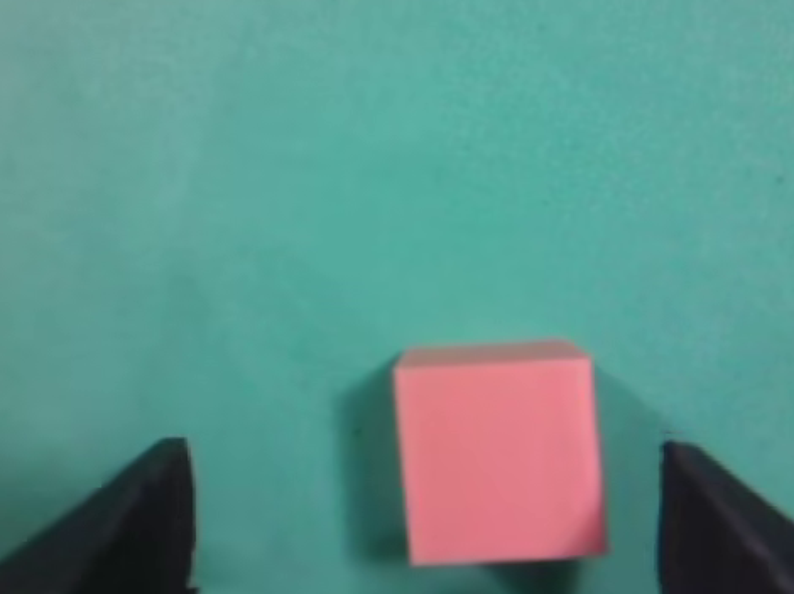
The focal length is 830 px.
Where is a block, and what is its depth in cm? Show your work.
Location: (497, 453)
Edge pixels: (400, 459), (601, 448)
Span in the image = sqrt((601 - 400)^2 + (459 - 448)^2) = 201 px
Real span: about 3.4 cm
Distance from the camera = focal length * real span / span in the image = 830 * 3.4 / 201 = 14.0 cm
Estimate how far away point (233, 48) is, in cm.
17.2
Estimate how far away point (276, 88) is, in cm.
17.2
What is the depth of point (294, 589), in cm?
17.6
